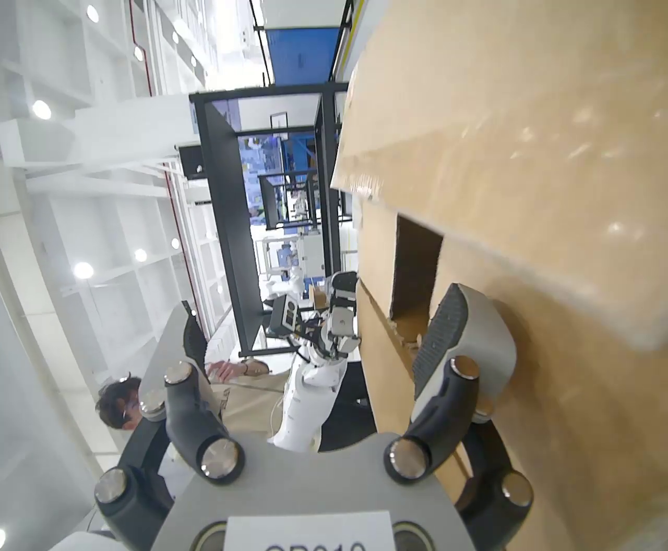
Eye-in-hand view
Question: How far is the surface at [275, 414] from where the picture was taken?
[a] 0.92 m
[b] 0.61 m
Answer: a

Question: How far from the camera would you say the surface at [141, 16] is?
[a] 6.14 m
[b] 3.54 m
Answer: b

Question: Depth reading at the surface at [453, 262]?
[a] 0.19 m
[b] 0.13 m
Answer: b

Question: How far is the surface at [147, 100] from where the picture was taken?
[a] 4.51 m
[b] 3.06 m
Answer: b

